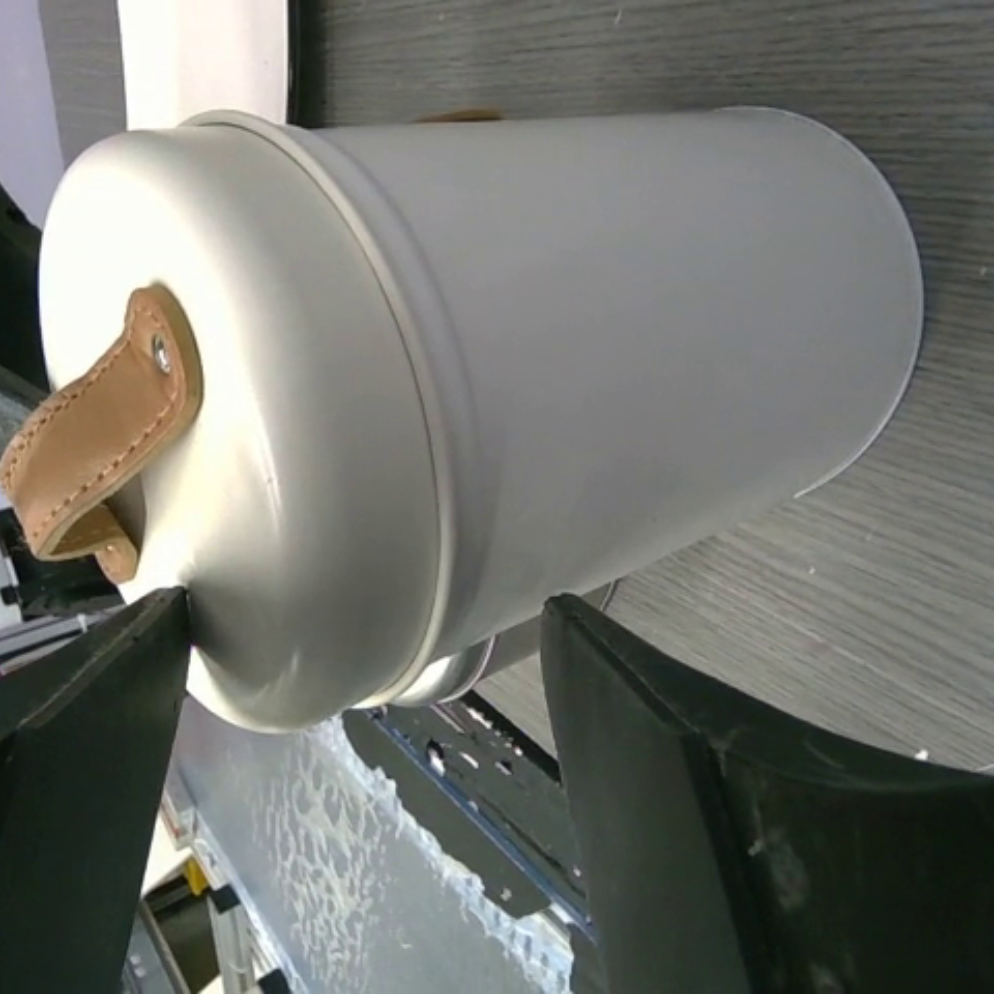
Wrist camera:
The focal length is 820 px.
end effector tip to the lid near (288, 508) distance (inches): 2
